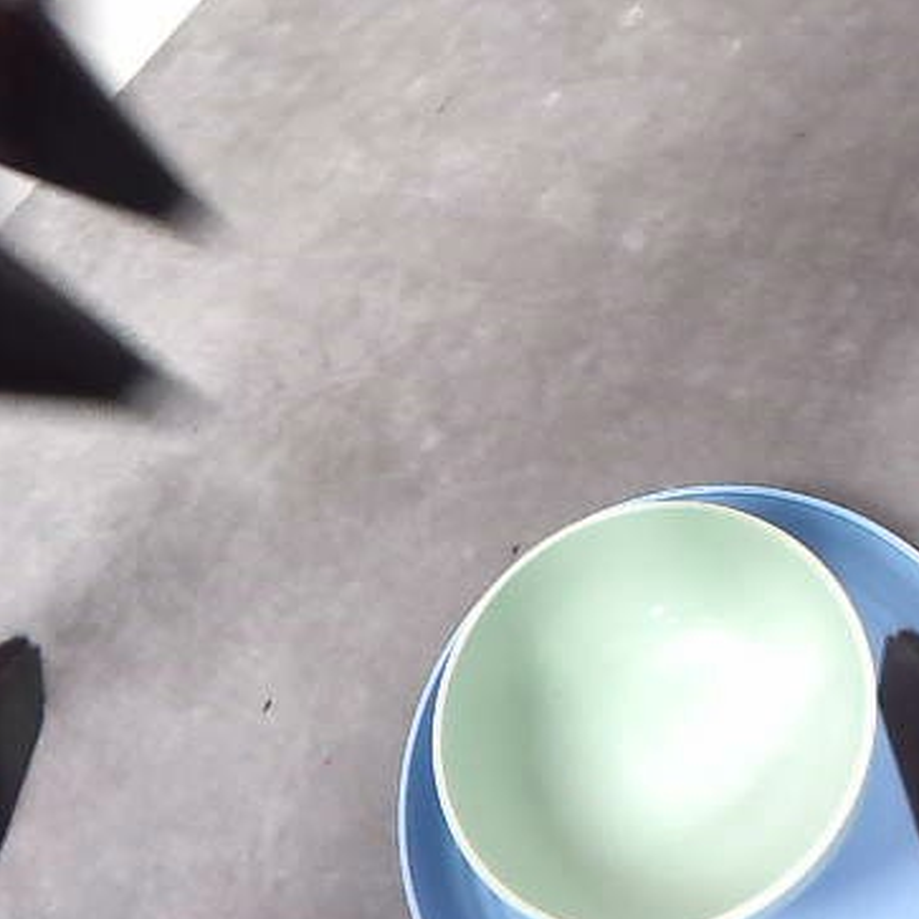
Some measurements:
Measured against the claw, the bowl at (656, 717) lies right.
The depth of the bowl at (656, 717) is 38.7 centimeters.
